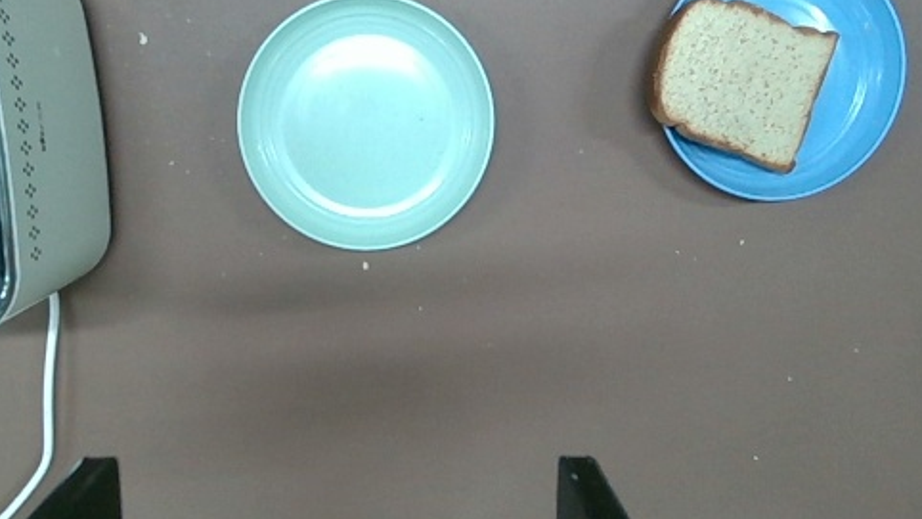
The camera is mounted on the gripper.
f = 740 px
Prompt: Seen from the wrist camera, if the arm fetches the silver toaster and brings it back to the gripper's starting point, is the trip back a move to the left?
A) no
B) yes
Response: A)

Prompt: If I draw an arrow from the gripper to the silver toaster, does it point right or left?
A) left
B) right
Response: A)

